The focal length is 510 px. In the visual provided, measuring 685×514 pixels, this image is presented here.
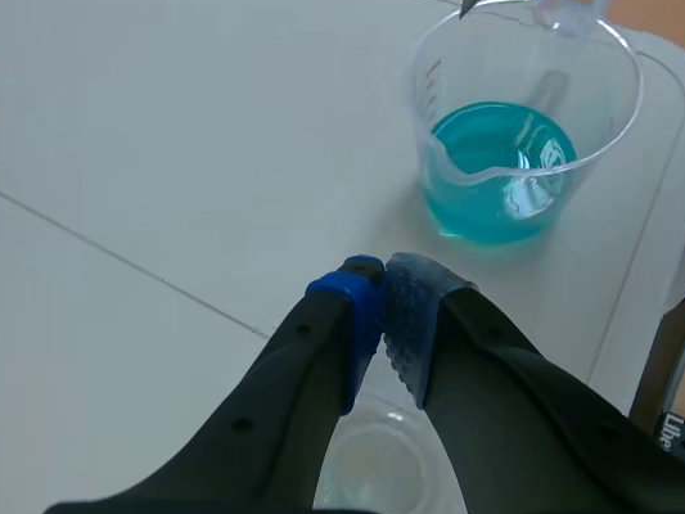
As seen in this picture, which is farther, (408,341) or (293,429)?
(408,341)

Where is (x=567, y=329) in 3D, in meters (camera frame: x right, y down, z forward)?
(0.109, 0.035, 0.244)

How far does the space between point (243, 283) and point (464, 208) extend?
12.2 cm

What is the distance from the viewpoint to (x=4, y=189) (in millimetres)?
318

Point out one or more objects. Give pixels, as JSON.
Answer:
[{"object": "blue solution beaker", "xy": [514, 154]}]

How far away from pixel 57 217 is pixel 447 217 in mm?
232

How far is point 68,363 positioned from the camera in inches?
10.52

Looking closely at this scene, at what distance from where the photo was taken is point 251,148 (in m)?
0.309

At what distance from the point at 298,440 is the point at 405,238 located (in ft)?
0.691

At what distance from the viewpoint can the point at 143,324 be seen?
27.1 cm

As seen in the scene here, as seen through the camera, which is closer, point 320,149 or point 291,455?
point 291,455

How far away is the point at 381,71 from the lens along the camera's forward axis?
0.321 meters

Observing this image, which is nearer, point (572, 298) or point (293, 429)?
point (293, 429)

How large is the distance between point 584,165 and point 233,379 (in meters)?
0.190

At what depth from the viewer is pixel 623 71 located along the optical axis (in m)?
0.220

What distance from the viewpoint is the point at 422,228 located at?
0.902 ft

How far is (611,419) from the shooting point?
0.208 feet

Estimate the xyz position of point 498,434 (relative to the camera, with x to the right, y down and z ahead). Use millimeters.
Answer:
(24, 27, 76)
